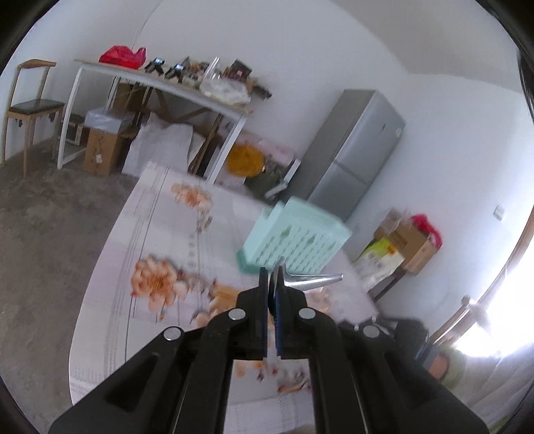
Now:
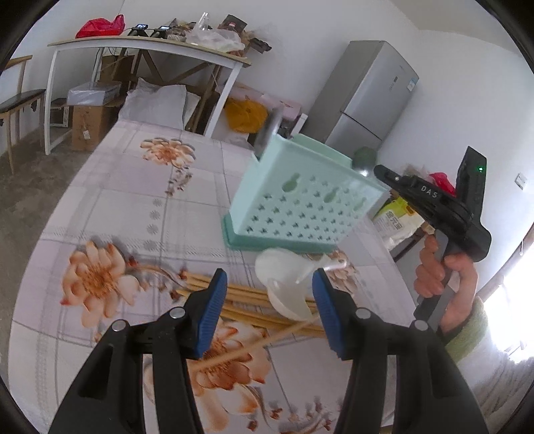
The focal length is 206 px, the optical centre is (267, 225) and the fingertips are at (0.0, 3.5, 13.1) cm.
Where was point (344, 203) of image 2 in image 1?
[320, 245]
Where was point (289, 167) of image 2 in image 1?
[285, 222]
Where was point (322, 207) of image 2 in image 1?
[305, 247]
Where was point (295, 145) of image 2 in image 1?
[289, 211]
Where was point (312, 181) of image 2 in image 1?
[299, 230]
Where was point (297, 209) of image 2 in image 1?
[289, 248]
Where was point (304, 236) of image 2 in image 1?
[293, 266]
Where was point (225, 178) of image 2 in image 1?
[236, 222]
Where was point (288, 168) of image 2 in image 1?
[285, 223]
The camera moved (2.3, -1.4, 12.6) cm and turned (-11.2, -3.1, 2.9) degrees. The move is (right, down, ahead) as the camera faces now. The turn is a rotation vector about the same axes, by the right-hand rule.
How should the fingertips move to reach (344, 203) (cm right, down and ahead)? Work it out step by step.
Same point in image 1: (320, 245)
Lens distortion: too large to triangulate
Estimated depth: about 23.8 cm
Right of the camera: about 9.4 cm
Down from the camera: about -2.6 cm
From the fingertips = (right, down, depth) - fingertips = (9.4, -2.6, 23.8) - (0.0, 3.5, 13.1) = (9.4, -6.1, 10.7) cm
Would the fingertips close on that exact spot? no
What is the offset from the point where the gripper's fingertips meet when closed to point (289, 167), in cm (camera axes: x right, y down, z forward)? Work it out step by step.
Same point in image 1: (285, 222)
Lens distortion: too large to triangulate
Estimated depth: about 18.3 cm
Right of the camera: about 2.0 cm
Down from the camera: about -5.3 cm
From the fingertips = (right, down, depth) - fingertips = (2.0, -5.3, 18.3) - (0.0, 3.5, 13.1) = (2.0, -8.8, 5.2) cm
Would the fingertips close on that exact spot? no
